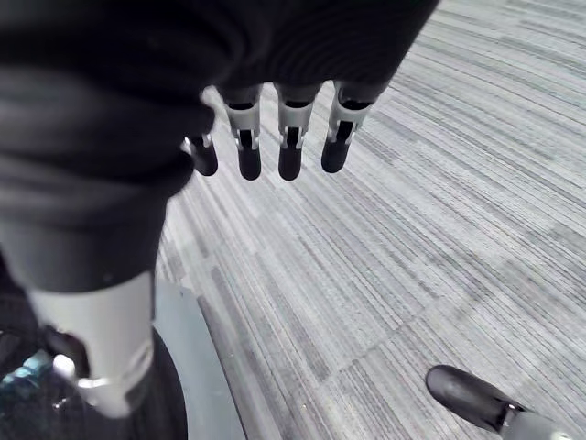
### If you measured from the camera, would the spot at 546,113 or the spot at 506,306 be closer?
the spot at 506,306

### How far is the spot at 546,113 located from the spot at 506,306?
approximately 40.0 cm

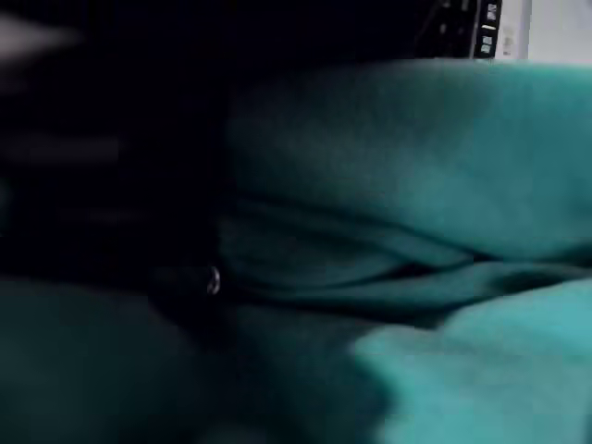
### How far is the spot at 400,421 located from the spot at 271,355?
approximately 2.9 cm

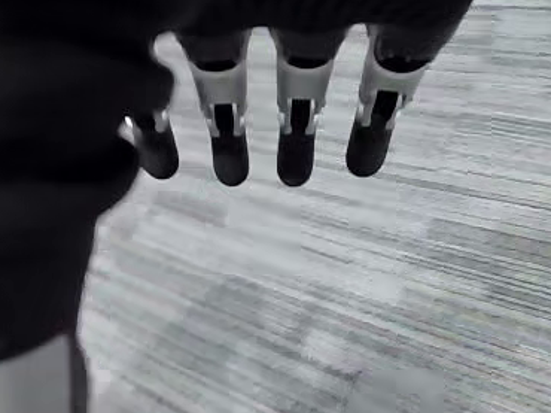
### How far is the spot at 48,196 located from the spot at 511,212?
approximately 59.0 cm

